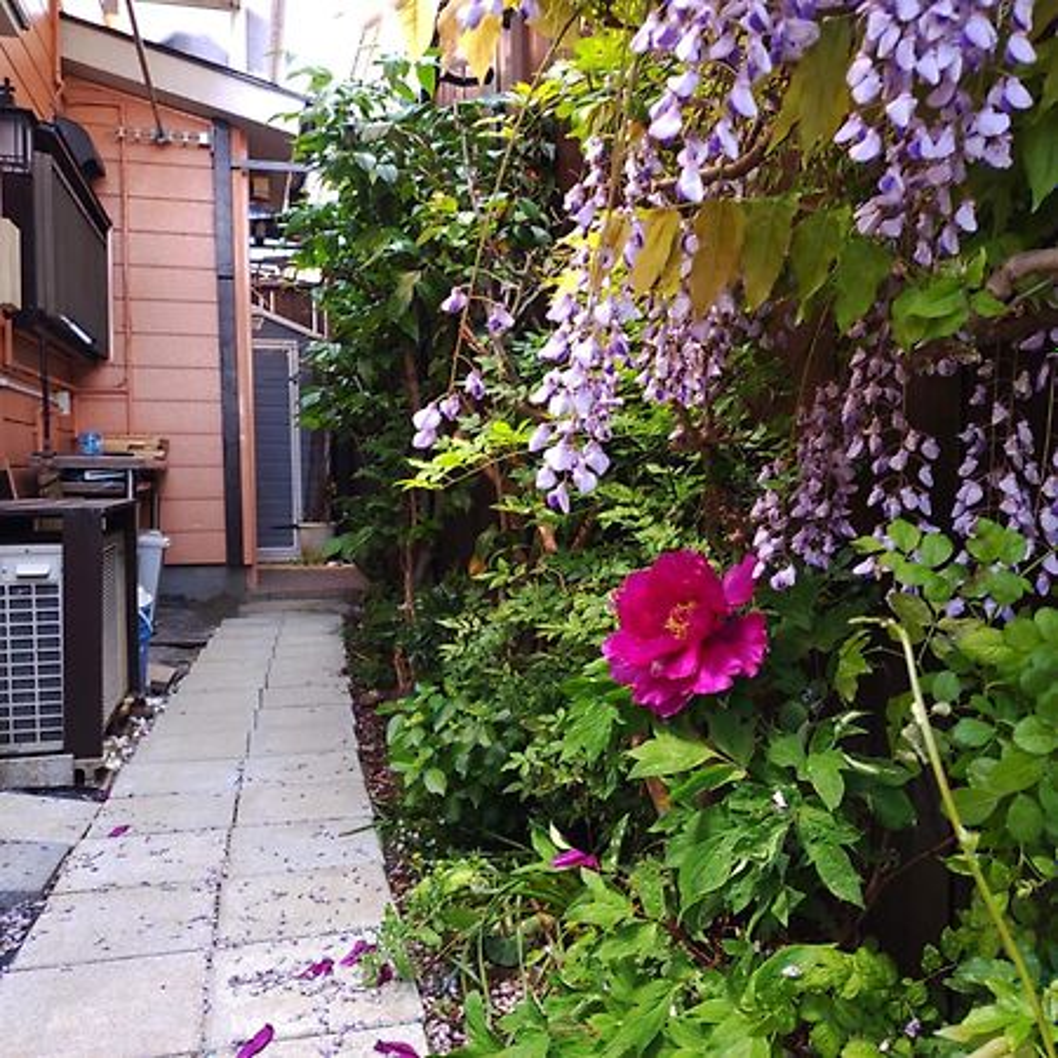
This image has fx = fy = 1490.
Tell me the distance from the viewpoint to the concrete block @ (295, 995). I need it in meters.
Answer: 1.81 metres.
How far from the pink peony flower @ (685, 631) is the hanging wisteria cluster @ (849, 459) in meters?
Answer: Around 0.26 metres.
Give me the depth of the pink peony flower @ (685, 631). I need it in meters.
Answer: Depth: 1.39 metres.
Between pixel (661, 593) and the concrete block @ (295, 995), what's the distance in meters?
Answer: I'd say 0.76 metres.
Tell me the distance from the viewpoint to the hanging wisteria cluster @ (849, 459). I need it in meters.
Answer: 1.49 metres, roughly.
